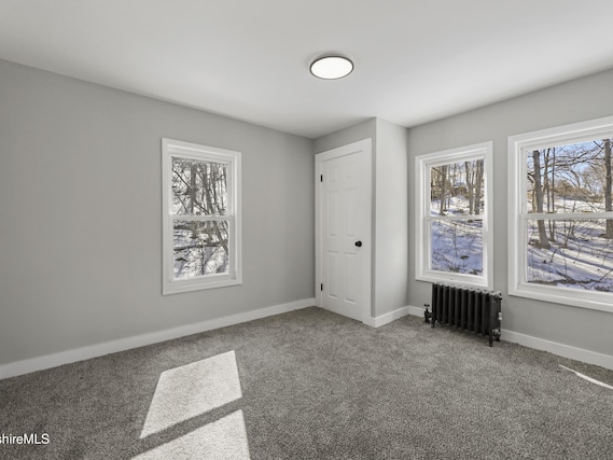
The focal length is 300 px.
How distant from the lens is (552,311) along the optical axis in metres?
2.82

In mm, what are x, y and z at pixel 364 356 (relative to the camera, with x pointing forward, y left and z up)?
(2790, -540, -1163)

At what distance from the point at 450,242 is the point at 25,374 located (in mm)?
4333

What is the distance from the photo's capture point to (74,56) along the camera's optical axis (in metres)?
2.39

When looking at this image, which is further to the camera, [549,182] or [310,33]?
[549,182]

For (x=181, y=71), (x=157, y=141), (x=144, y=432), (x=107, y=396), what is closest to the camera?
(x=144, y=432)

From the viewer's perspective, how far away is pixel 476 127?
334 centimetres

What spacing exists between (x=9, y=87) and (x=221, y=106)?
5.52 ft

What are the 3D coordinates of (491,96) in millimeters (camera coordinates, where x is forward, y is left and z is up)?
(3011, -1863, 1341)

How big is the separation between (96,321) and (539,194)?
441 cm

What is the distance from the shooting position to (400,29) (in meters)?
2.04

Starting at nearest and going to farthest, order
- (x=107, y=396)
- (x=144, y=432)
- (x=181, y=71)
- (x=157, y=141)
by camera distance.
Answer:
(x=144, y=432) < (x=107, y=396) < (x=181, y=71) < (x=157, y=141)

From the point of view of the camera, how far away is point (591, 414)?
190 centimetres

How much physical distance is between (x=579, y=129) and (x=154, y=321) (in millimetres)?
4399

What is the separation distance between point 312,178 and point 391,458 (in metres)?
3.54

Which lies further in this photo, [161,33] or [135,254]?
[135,254]

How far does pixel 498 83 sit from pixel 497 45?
0.67 meters

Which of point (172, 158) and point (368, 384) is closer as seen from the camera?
point (368, 384)

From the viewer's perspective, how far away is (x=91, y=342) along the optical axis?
9.15 feet

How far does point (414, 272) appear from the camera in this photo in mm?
3983

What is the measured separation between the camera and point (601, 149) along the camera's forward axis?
263cm

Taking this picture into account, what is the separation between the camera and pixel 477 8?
182 cm

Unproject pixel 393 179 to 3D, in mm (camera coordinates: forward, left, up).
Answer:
(3816, -1107, 640)
